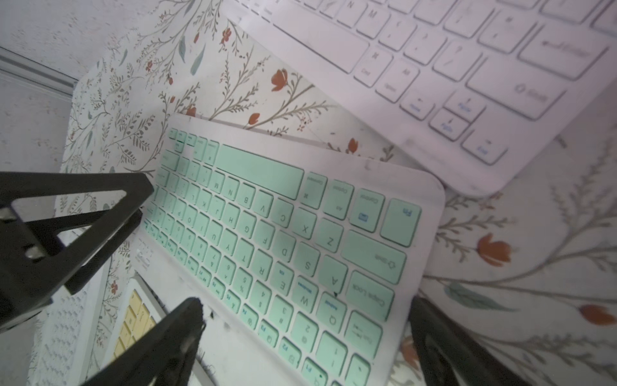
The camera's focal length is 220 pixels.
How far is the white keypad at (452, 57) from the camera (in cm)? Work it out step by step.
Actual span ≈ 1.5 cm
Edge pixels: (444, 50), (468, 70)
Span in pixels = √((468 − 444)² + (70 − 50)²) = 31 px
Depth = focal length × actual span / span in pixels = 220 × 1.5 / 31 = 10.6 cm
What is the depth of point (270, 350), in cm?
13.4
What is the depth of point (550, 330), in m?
0.078
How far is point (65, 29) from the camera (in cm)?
35.4
